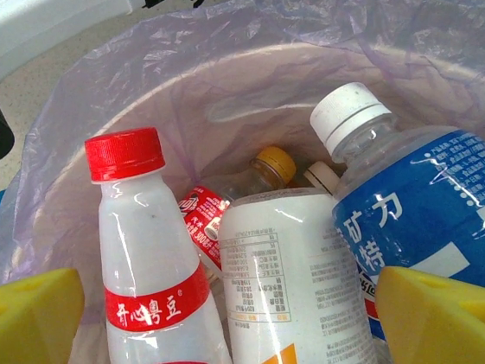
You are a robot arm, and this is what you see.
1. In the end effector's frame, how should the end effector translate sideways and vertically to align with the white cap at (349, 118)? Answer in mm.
right: 55, up: 21
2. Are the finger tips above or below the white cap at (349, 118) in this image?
below
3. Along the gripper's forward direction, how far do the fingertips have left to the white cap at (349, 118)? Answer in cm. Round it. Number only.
8
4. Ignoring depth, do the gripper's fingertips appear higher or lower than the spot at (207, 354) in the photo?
higher
